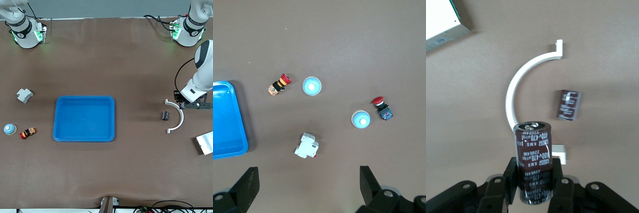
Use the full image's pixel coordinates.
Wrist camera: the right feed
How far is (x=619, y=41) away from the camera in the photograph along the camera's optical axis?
0.27 m

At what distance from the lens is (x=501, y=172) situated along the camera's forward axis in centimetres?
31.6

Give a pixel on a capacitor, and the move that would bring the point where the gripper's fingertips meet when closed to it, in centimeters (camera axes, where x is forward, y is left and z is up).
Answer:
(533,160), offset (-3.5, 0.2, 2.3)

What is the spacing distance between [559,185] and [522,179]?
33mm

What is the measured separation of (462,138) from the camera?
30.8 cm

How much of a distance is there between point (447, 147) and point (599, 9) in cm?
34.4

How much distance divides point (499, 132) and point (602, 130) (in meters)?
0.18

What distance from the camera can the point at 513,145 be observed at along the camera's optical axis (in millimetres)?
307

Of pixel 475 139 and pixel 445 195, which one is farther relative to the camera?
pixel 475 139

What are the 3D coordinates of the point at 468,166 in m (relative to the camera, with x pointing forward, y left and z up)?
(0.316, 0.114, -0.108)

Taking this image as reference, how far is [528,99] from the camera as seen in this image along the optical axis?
0.29 metres

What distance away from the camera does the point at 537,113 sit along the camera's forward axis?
29.6 centimetres

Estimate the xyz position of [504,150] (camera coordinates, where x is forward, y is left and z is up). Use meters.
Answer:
(0.309, 0.049, -0.078)

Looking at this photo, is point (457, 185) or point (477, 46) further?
point (477, 46)

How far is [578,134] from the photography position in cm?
29.9

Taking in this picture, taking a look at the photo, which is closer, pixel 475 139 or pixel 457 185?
pixel 457 185

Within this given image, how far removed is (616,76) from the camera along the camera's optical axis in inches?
11.04

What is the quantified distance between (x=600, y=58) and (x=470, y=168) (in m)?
0.30
